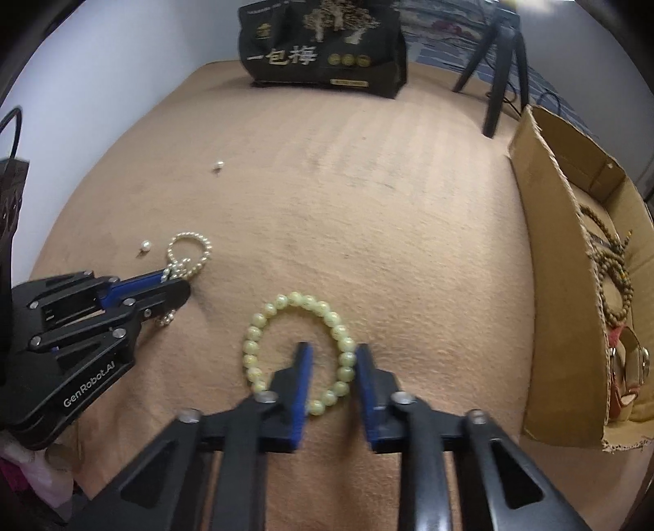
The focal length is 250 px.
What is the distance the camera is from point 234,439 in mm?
57

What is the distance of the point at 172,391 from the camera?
0.391 feet

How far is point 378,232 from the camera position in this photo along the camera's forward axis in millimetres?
150

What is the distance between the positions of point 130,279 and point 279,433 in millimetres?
135

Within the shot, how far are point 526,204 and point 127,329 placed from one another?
0.27m

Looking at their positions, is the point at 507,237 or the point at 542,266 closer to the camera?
the point at 542,266

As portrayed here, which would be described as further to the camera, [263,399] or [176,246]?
[176,246]

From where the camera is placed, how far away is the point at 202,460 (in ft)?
0.18

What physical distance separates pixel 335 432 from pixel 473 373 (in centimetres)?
7.6

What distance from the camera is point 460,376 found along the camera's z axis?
111mm

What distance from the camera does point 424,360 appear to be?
0.12 m

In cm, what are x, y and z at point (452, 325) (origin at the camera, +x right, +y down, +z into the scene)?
(6.6, 2.2, 12.2)

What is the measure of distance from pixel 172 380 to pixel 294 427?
3.95 inches

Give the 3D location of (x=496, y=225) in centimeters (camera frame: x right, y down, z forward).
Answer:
(11.8, -4.2, 14.6)

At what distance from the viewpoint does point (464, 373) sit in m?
0.11

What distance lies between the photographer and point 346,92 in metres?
0.24

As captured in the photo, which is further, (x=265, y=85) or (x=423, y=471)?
(x=265, y=85)
